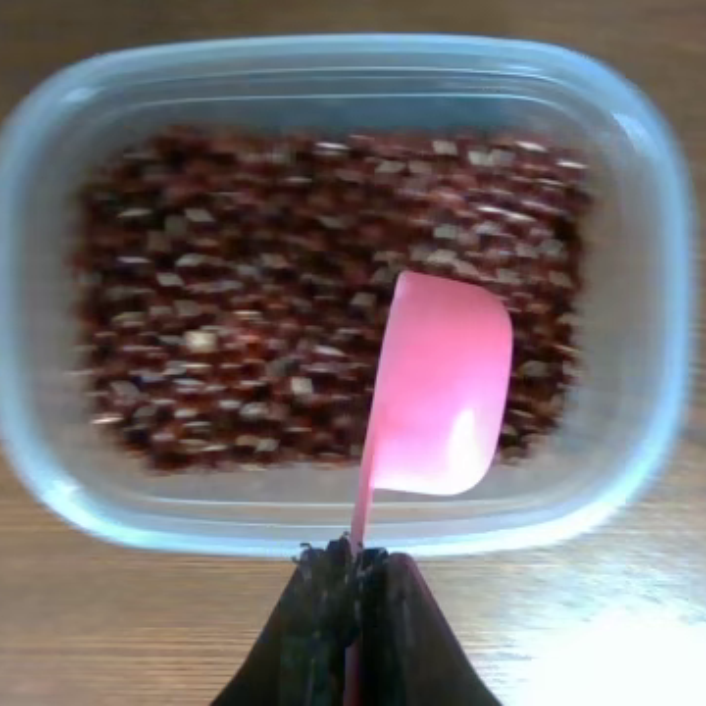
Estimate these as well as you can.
From the fingertips, the distance to the pink scoop at (432, 383) comes to 0.04m.
